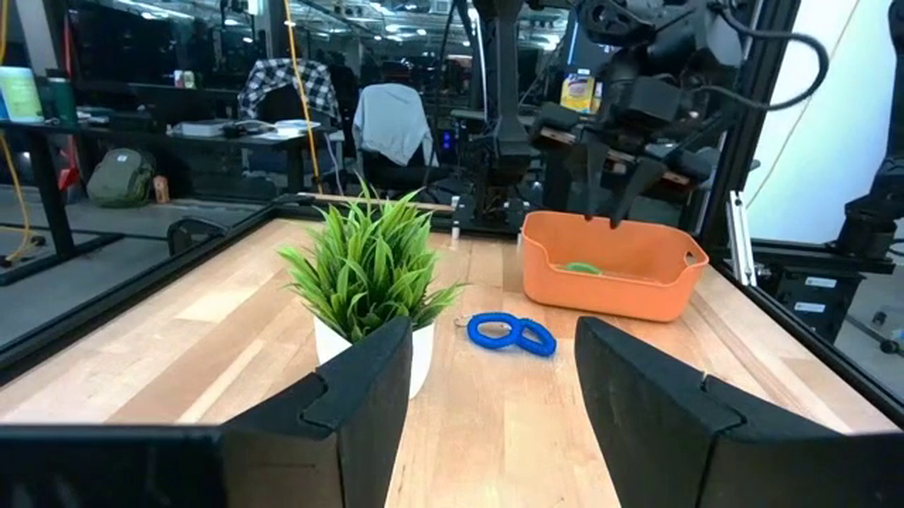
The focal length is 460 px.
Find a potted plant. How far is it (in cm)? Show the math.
Pixel: (362, 275)
Endpoints: (315, 322), (432, 272)
Apparent size = sqrt((432 - 315)^2 + (322 - 272)^2) = 127 px
Real size: about 8.7 cm
Depth = focal length * real size / apparent size = 460 * 8.7 / 127 = 31.5 cm
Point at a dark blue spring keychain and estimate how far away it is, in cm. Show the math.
Pixel: (541, 346)
Endpoints: (467, 326), (554, 339)
Apparent size = sqrt((554 - 467)^2 + (339 - 326)^2) = 88 px
Real size: about 8.8 cm
Depth = focal length * real size / apparent size = 460 * 8.8 / 88 = 46.0 cm
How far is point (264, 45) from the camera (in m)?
2.98
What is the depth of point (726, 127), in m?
0.66
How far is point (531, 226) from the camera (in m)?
0.62
